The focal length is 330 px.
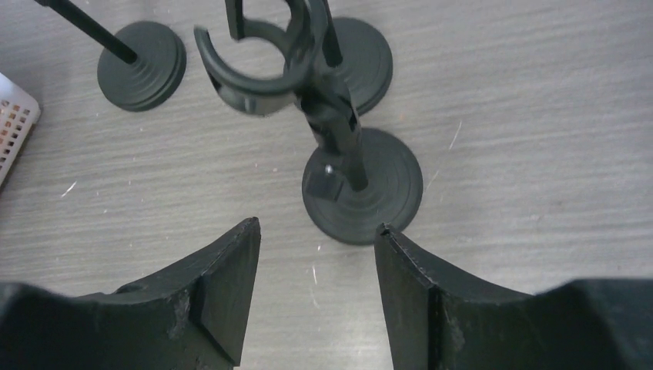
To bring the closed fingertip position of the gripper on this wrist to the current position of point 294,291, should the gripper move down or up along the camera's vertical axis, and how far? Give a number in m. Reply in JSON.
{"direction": "down", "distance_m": 0.078}

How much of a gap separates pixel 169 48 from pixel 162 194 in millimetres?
167

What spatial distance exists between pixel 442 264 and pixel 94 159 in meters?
0.425

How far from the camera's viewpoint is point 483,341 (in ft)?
0.172

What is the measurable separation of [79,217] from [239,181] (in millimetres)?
199

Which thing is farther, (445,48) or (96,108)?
(96,108)

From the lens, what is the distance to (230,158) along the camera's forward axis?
13.87 inches

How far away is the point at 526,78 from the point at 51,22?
58.6cm

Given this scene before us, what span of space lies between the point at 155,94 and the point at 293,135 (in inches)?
6.67

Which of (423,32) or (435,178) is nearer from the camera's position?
(435,178)

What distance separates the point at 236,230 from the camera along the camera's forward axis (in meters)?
0.131

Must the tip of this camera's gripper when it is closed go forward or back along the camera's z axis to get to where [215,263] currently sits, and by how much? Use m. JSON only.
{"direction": "back", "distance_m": 0.055}

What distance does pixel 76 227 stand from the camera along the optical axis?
0.375 m

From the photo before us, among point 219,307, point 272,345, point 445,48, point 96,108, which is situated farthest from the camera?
point 96,108

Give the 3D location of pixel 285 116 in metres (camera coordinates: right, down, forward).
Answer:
(-0.039, -0.076, 0.349)

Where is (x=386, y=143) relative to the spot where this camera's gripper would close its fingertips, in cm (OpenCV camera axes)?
(6.2, -6.0, 15.9)

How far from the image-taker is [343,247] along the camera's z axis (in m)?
0.310

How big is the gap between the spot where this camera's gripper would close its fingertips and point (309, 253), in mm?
172

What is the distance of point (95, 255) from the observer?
1.189ft

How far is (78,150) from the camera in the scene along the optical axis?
1.297 ft

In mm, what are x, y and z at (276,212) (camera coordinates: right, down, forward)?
(-46, 23, 330)

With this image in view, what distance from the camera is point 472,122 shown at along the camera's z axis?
30.9 cm

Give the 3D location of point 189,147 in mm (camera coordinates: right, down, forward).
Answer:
(-146, -46, 365)

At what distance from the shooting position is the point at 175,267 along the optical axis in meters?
0.093

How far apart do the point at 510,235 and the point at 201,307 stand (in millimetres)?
279

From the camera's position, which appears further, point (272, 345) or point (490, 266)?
point (272, 345)

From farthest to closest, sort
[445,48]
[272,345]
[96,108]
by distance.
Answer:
[96,108], [445,48], [272,345]
